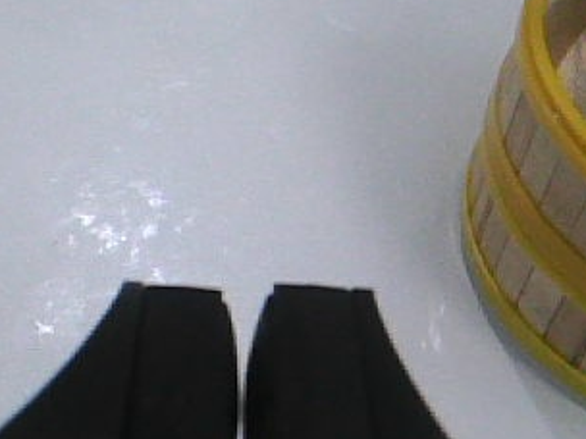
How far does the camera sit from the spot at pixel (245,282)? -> 455 millimetres.
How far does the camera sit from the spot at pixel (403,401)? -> 94 millimetres.
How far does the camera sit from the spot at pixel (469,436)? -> 417 millimetres.
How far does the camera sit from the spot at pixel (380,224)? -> 480 millimetres.
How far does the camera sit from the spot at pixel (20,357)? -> 422 millimetres.
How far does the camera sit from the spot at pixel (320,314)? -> 108 millimetres.
